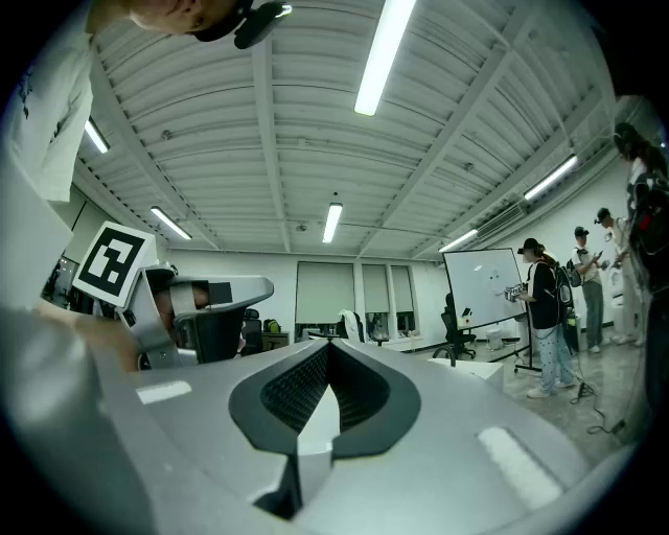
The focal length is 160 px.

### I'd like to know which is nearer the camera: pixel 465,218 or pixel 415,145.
pixel 415,145

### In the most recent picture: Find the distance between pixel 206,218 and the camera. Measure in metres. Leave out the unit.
2.69

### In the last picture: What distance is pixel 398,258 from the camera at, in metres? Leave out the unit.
4.37

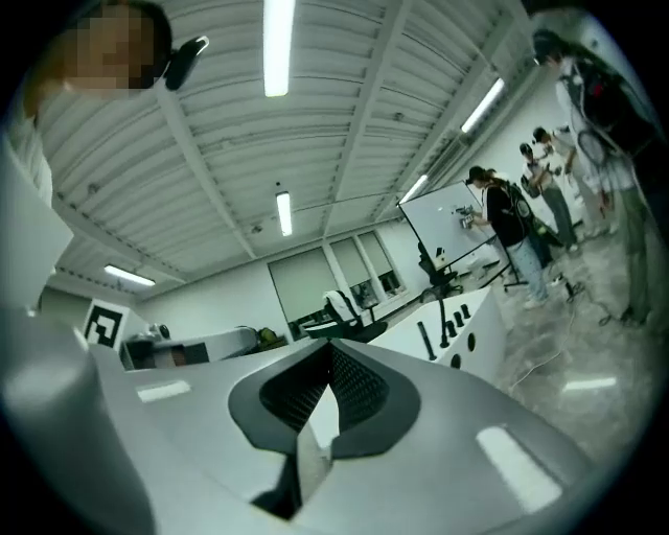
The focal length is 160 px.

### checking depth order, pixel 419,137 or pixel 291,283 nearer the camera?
pixel 419,137

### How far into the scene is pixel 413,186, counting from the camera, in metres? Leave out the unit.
3.18

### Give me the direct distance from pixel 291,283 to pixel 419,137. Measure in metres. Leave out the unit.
4.16

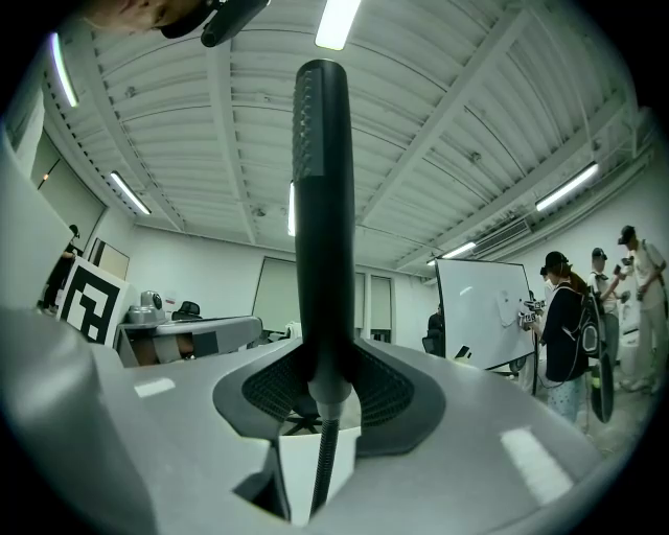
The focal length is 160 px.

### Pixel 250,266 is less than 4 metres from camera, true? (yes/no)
Yes.

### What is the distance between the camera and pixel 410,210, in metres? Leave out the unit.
2.24

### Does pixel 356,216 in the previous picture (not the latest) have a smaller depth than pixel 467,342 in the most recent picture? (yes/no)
No.

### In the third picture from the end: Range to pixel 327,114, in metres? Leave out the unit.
1.23

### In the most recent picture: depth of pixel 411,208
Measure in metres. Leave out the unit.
2.19

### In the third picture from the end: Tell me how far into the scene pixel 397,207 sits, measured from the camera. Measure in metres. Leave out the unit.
2.35

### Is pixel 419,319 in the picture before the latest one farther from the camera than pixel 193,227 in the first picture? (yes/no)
No.

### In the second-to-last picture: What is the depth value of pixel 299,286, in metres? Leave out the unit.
3.90

